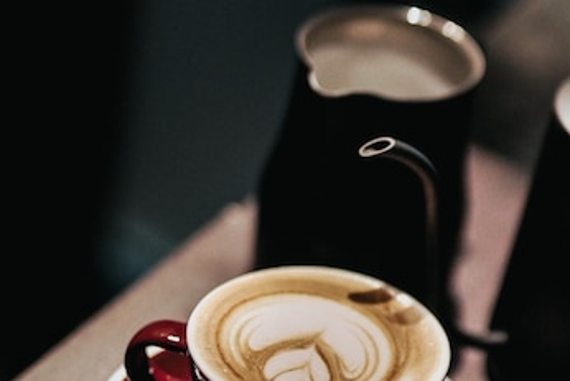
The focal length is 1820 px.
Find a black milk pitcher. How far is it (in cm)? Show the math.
Position in the image: (381, 177)
Opposite edges: (358, 269), (394, 9)
Size in pixels = √((394 - 358)² + (269 - 9)²) = 262 px
True size ≈ 10.4 cm
Distance from the camera = focal length × true size / size in pixels = 1820 × 10.4 / 262 = 72.2 cm
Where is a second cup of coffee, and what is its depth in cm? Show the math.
Position in the image: (303, 371)
Opposite edges: (126, 362), (445, 378)
Size in pixels = √((445 - 126)² + (378 - 362)²) = 319 px
True size ≈ 10.8 cm
Distance from the camera = focal length × true size / size in pixels = 1820 × 10.8 / 319 = 61.6 cm
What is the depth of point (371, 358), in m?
0.623
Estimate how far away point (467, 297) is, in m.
0.802
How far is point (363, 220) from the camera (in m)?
0.712
